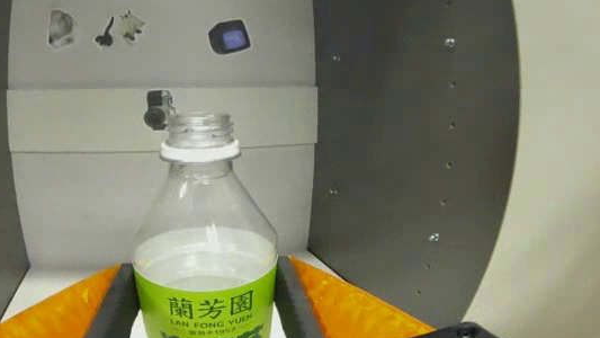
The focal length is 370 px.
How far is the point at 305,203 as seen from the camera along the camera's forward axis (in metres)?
0.45

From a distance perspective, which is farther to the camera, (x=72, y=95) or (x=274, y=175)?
(x=274, y=175)

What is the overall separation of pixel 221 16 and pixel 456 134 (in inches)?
11.46

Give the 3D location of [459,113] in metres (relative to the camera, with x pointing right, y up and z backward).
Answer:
(0.117, 0.038, -0.239)

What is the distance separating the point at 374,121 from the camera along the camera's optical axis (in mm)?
332

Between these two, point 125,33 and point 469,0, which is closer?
point 469,0

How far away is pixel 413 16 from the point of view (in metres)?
0.26

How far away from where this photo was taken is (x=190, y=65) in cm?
36.5

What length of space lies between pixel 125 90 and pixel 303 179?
238 mm

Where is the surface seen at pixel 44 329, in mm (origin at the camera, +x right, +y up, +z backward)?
(-71, -62, -81)

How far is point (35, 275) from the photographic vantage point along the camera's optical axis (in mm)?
325

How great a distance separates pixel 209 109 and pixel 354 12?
0.19 meters

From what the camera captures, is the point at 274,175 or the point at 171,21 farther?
the point at 274,175

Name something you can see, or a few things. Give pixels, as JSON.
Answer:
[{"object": "back panel", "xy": [160, 143]}, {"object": "clear bottle", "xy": [205, 222]}, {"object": "cabinet door", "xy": [588, 64]}]

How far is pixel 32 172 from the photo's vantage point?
1.018 feet

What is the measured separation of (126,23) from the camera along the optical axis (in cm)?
32.5

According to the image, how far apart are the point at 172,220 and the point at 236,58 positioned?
0.994ft

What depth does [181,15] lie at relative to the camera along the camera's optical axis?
349 mm
